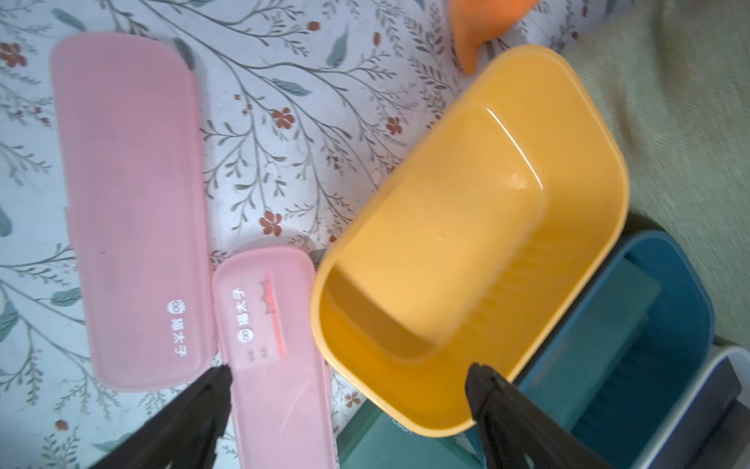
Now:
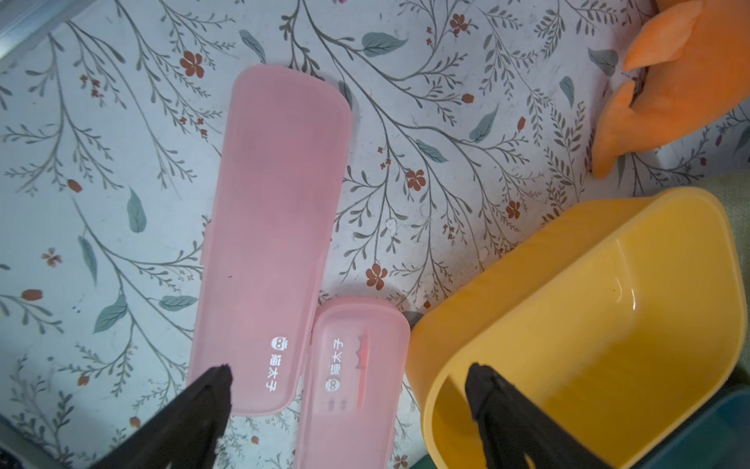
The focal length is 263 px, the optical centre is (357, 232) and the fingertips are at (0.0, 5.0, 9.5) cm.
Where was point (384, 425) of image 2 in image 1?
[313, 362]
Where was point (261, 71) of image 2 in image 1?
[76, 41]
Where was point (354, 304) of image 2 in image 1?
[247, 252]
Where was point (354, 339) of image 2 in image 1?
[256, 285]
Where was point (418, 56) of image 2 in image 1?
out of view
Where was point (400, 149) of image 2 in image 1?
[258, 91]
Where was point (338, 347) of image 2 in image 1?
[239, 296]
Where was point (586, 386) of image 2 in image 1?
[513, 277]
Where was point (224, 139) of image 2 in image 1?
[58, 121]
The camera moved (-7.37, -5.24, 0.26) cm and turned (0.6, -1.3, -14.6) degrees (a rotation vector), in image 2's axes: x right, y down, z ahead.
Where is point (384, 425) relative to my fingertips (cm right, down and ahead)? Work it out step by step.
In image 1: (313, 362)
Lens distortion: small
Without the rotation = (313, 362) rotated by (-0.6, 1.3, 14.6) degrees = (287, 350)
Shift in x = 287 - 384 = -97 px
Pixels from centre = 287 - 357 = -70 px
Depth = (focal length * move right - pixels from centre * move ahead) / shift = (263 * (-7.37) - (-70) * 0.26) / (-97) = (-1938.31 - (-18.2)) / (-97) = -1920.11 / (-97) = 19.8 cm
Right of the camera: about 2.1 cm
Down from the camera: about 13.6 cm
From the fingertips = (right, down, depth) - fingertips = (2.1, 13.6, 19.8) - (0.0, 5.0, 9.5) = (2.1, 8.6, 10.3) cm
Between the fingers? no
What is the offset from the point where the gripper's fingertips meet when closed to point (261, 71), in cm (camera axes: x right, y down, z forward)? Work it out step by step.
In image 1: (76, 41)
Lens distortion: small
Without the rotation = (76, 41) rotated by (-0.6, 1.3, 14.6) degrees = (145, -13)
Shift in x = 145 - 261 = -116 px
Pixels from centre = 145 - 357 = -212 px
Depth = (focal length * move right - pixels from centre * move ahead) / shift = (263 * (-7.37) - (-212) * 0.26) / (-116) = (-1938.31 - (-55.12)) / (-116) = -1883.19 / (-116) = 16.2 cm
Right of the camera: about -5.9 cm
Down from the camera: about -9.3 cm
From the fingertips = (right, down, depth) - fingertips = (-5.9, -9.3, 16.2) - (0.0, 5.0, 9.5) = (-5.9, -14.3, 6.7) cm
Between the fingers? no
